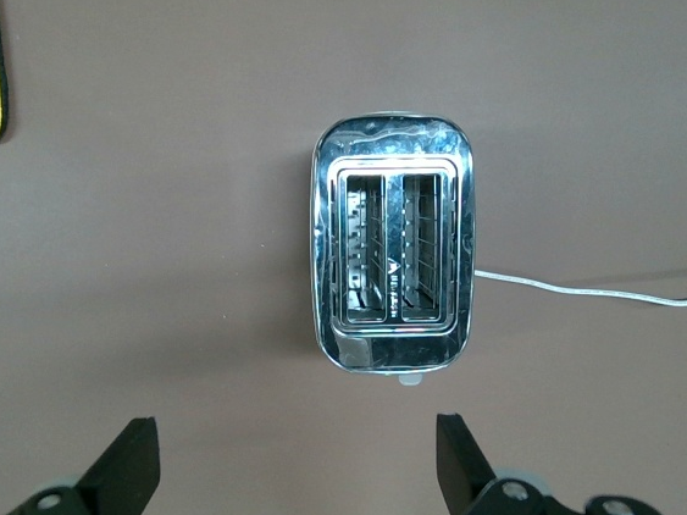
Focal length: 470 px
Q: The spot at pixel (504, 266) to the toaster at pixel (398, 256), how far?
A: 24.6 cm.
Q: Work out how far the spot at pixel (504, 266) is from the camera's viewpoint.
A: 63.6 cm.
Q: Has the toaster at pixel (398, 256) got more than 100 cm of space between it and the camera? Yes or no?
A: No.
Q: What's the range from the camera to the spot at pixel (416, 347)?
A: 45.7 cm.
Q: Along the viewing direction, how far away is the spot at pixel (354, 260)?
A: 54.8 cm.
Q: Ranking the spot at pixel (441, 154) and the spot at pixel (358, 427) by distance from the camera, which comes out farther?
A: The spot at pixel (358, 427).
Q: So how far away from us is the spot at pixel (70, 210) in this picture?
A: 60.6 cm.
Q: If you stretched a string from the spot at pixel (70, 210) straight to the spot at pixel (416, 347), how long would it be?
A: 47.8 cm.
